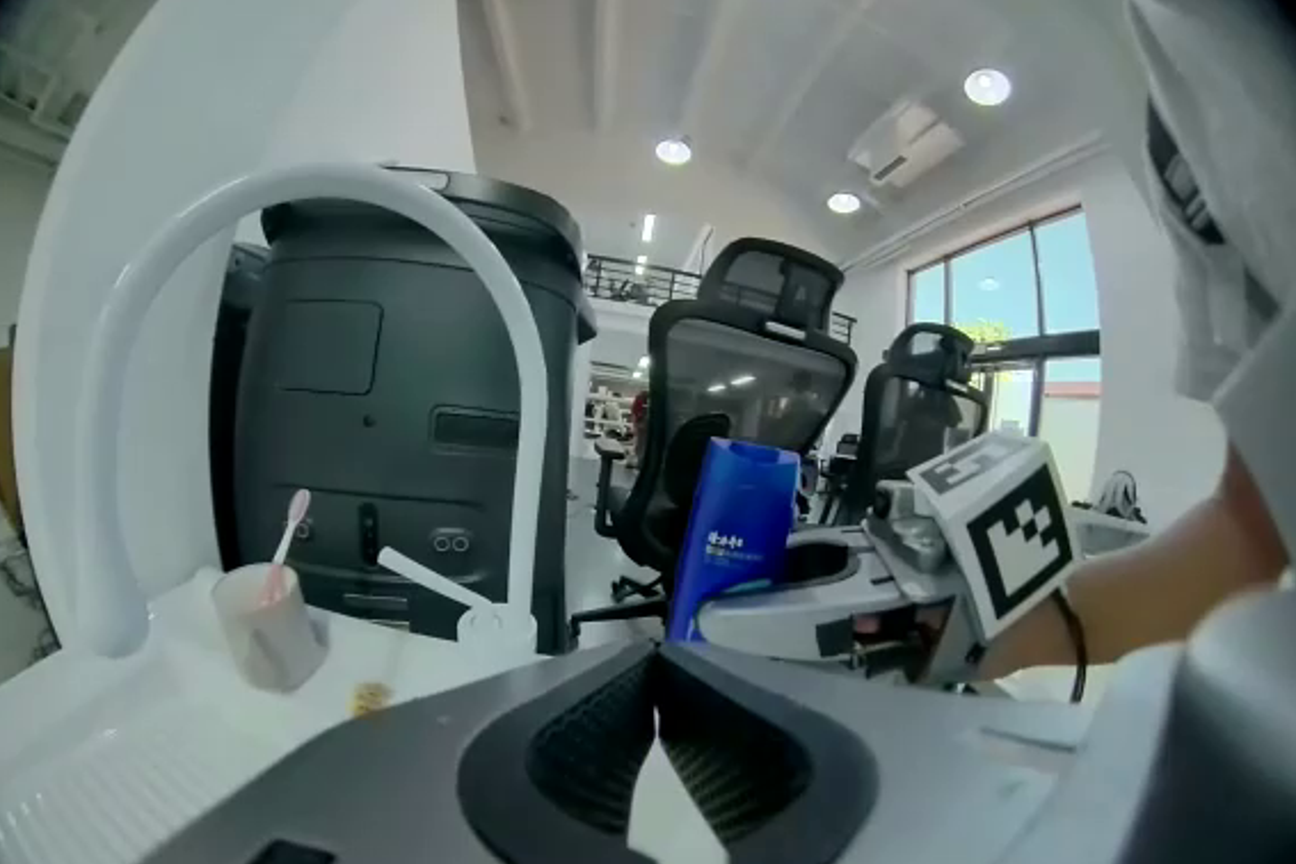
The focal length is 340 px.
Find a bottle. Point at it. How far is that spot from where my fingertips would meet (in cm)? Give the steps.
Where the fingertips would meet: at (665, 628), depth ≈ 11.0 cm
Bottle: at (732, 533), depth ≈ 16.7 cm
Forward = object depth - fingertip depth = 16.7 - 11.0 = 5.7 cm
Right of the fingertips ≈ 3.7 cm
Down from the fingertips ≈ -2.2 cm
Straight-line distance = √(forward² + right² + down²) = √(5.7² + 3.7² + (-2.2)²) = 7.1 cm
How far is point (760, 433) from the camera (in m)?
0.802
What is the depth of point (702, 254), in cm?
491.2
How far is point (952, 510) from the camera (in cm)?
11.6
